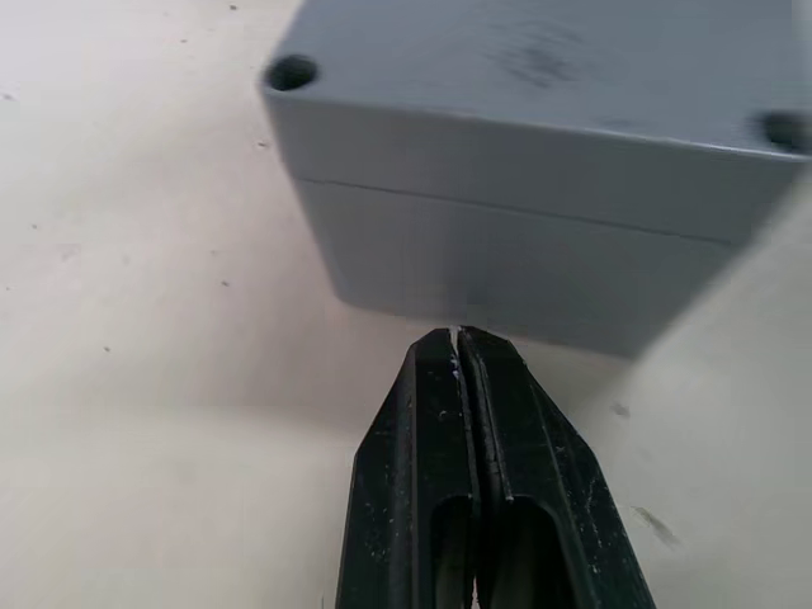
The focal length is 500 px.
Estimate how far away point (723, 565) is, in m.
0.086
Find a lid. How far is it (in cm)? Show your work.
Location: (532, 62)
Edge pixels: (275, 121), (802, 121)
Span in pixels = 802 - 275 = 527 px
Physical span ≈ 6.7 cm
Depth = focal length · physical span / span in pixels = 500 · 6.7 / 527 = 6.4 cm
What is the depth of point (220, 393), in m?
0.106
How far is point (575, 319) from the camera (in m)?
0.096
